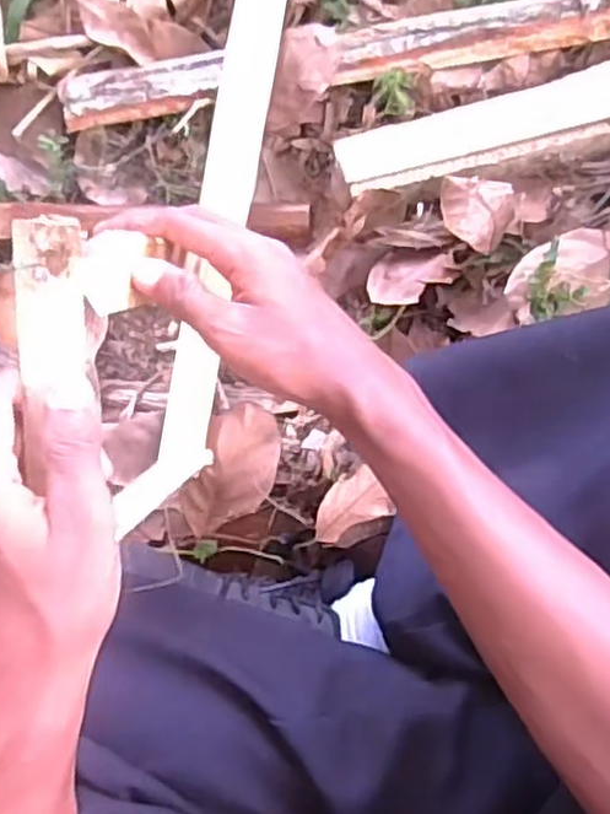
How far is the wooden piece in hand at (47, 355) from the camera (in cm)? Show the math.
Edges: (31, 217), (41, 495)
Physical span ≈ 11.3 cm
Span in pixels = √((41 − 31)² + (495 − 217)²) = 278 px
Focal length ≈ 790 px
Depth = focal length × physical span / span in pixels = 790 × 11.3 / 278 = 32.1 cm
